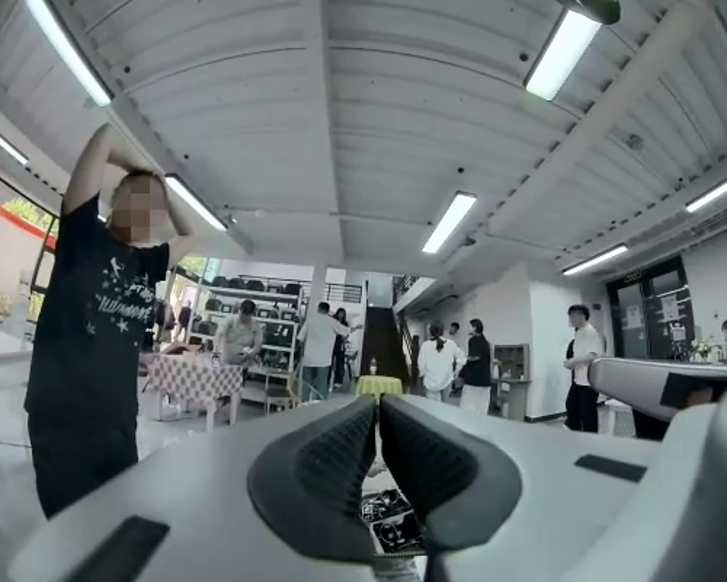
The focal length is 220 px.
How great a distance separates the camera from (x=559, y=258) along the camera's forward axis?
3.05 m

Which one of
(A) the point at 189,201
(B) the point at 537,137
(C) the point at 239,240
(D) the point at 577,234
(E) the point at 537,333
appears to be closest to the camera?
(B) the point at 537,137

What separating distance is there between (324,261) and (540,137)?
11.781 feet

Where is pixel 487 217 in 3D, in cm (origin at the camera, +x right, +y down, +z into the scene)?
(160.2, -95.7, 249.4)

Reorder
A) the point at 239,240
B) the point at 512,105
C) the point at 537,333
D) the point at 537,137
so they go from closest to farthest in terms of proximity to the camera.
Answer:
the point at 512,105
the point at 537,137
the point at 537,333
the point at 239,240

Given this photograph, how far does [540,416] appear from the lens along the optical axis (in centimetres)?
256.3

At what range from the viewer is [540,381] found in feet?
8.88

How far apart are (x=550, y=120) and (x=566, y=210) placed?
1.42 meters

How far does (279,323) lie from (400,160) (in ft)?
9.43

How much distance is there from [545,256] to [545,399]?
241.3 centimetres

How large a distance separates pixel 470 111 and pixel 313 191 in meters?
1.82

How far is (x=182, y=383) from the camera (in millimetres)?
1803

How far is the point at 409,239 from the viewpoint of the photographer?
10.958 ft

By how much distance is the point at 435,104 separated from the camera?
1.28 meters

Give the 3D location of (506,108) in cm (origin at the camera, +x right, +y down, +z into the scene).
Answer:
(105.4, -138.0, 115.0)

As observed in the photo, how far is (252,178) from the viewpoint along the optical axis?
223.3 cm

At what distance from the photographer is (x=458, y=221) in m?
2.04

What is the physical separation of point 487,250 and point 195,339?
5.17m

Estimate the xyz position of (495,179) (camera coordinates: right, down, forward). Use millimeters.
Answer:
(1343, -1153, 1878)

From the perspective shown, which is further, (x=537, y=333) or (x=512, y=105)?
(x=537, y=333)

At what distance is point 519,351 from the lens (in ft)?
10.02

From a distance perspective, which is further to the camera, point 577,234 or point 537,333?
point 537,333
